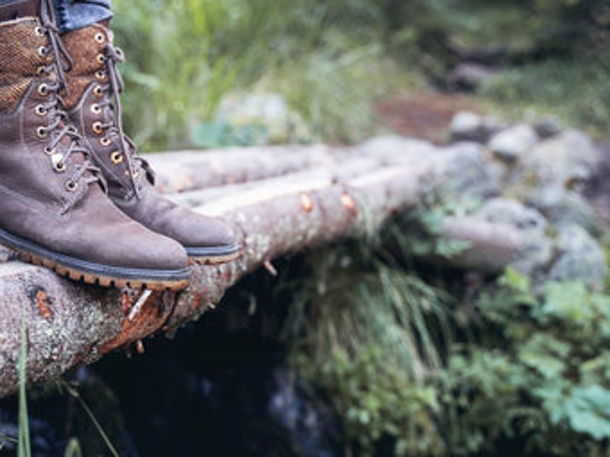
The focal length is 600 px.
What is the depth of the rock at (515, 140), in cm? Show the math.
Opposite edges: (493, 153), (532, 127)
Actual span ≈ 31.9 cm
Apparent span = √((532 - 493)² + (153 - 127)²) = 47 px
Depth = focal length × actual span / apparent span = 600 × 31.9 / 47 = 407.2 cm
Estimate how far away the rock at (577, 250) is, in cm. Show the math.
Opposite edges: (577, 224), (577, 280)
Actual span ≈ 25.4 cm
Apparent span = 280 - 224 = 56 px
Depth = focal length × actual span / apparent span = 600 × 25.4 / 56 = 272.1 cm
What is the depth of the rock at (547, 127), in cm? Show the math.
Opposite edges: (538, 136), (561, 123)
Actual span ≈ 19.7 cm
Apparent span = √((561 - 538)² + (136 - 123)²) = 26 px
Depth = focal length × actual span / apparent span = 600 × 19.7 / 26 = 454.6 cm
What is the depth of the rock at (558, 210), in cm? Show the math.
Opposite edges: (526, 197), (597, 217)
Actual span ≈ 39.6 cm
Apparent span = √((597 - 526)² + (217 - 197)²) = 74 px
Depth = focal length × actual span / apparent span = 600 × 39.6 / 74 = 321.1 cm
